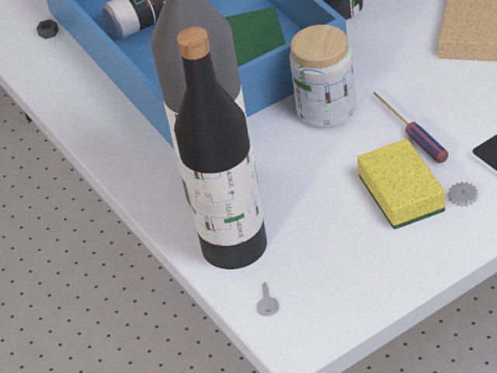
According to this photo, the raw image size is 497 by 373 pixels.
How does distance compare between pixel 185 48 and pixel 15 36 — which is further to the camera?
pixel 15 36

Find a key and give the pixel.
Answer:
[267,303]

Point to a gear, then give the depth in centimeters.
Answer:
[463, 194], 147.2 centimeters

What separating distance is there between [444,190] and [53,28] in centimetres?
64.3

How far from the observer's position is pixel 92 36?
170.2 centimetres

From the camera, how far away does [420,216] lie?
1.46m

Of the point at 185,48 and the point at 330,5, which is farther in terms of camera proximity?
the point at 330,5

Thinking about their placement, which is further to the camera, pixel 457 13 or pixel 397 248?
pixel 457 13

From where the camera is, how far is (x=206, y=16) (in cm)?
134.5

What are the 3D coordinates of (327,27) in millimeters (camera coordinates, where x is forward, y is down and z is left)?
(1559, -192, -95)

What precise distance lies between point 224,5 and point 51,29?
243mm

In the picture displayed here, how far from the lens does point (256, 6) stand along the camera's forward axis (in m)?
1.79

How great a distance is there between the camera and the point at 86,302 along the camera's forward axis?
90.86 inches

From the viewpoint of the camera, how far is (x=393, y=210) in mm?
1435

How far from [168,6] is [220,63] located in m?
0.08

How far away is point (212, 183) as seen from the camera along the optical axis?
1352 millimetres

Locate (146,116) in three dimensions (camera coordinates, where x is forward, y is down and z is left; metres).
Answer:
(1.648, -0.089, 0.130)

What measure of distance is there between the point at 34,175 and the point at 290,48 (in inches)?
44.75

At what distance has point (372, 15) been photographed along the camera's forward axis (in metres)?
1.74
